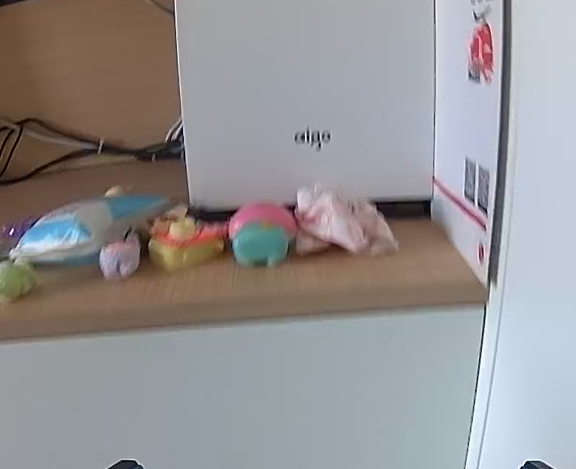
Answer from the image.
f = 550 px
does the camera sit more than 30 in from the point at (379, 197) No
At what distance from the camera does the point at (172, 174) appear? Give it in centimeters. About 70.9 cm
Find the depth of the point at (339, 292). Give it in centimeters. About 34.4 cm
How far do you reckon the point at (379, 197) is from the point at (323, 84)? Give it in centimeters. About 10.1 cm
